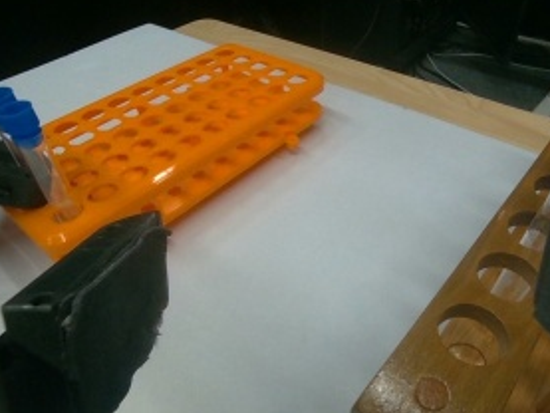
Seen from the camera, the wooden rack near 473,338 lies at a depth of 21 cm.
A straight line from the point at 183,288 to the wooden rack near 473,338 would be 17 cm long.
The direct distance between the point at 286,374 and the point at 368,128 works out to 24 cm.
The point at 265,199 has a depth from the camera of 32 cm.
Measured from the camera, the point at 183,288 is 27 cm away.
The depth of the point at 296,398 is 21 cm.
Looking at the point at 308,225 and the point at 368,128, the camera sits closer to the point at 308,225.
